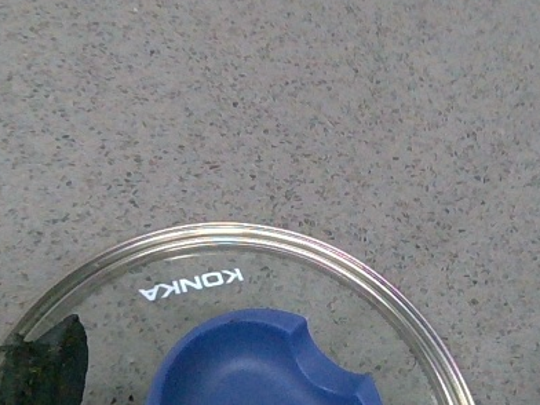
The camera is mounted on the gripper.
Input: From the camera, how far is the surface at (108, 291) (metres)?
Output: 0.191
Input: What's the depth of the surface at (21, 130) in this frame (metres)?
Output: 0.230
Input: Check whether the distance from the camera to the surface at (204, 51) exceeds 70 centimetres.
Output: no
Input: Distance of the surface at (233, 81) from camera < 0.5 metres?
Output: yes
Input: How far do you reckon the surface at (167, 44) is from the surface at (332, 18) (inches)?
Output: 3.8
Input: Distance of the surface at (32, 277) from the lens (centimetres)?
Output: 19.1
